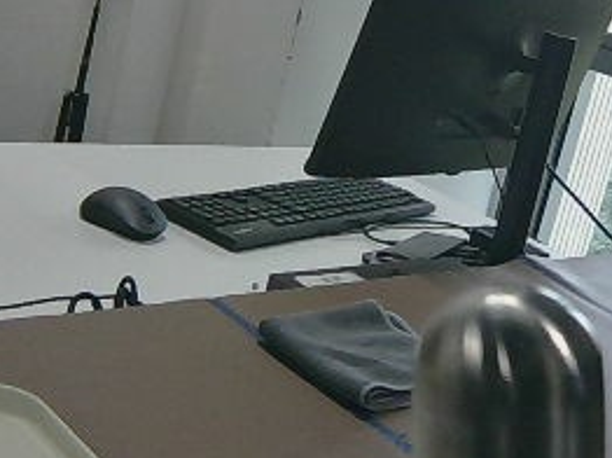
The distance between the camera and the surface at [356, 288] comes out to 97 centimeters.
As far as I can tell, the surface at [517, 136] is 128 centimeters from the camera.
Between the surface at [601, 414] and the surface at [185, 155], the lens is nearest to the surface at [601, 414].
The camera sees the surface at [426, 216] at a depth of 161 centimeters.
In the real scene, the surface at [533, 332] and the surface at [459, 10] are separated by 110 centimeters, point to point.
The surface at [533, 332] has a depth from the camera of 11 centimeters.
